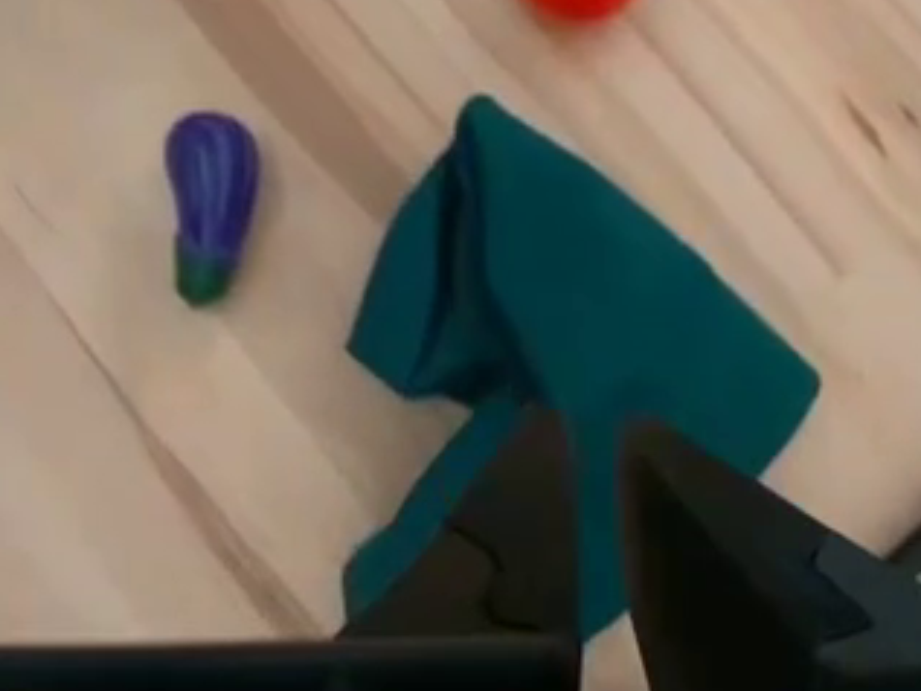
Prompt: If this photo were cut into a left photo and a right photo, which one, right or left, would the purple eggplant mostly be missing from?
Response: right

Prompt: Would rotating the camera to the right push the purple eggplant further from the centre of view?
Response: yes

